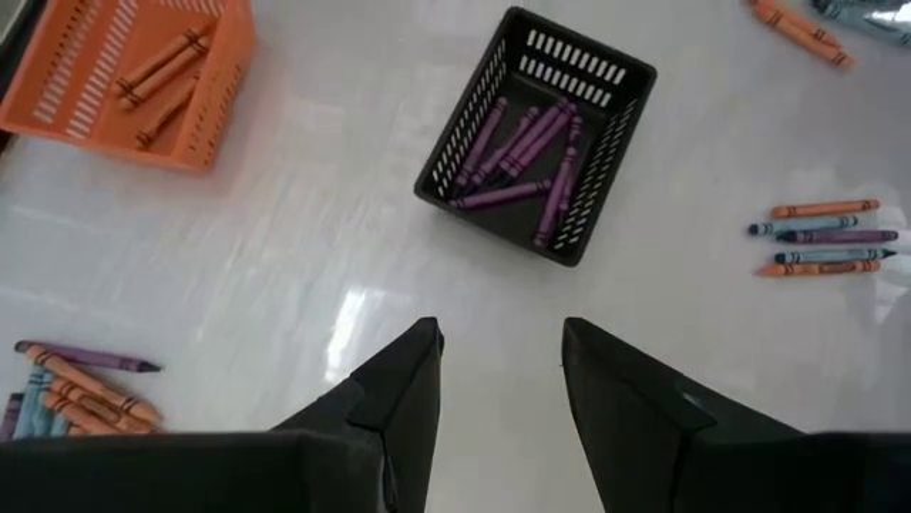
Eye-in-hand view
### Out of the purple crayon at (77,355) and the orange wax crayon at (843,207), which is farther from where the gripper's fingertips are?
orange wax crayon

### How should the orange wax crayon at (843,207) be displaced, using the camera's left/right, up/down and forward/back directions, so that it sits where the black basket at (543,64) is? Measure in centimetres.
left by 23.2, up by 10.5 and back by 0.7

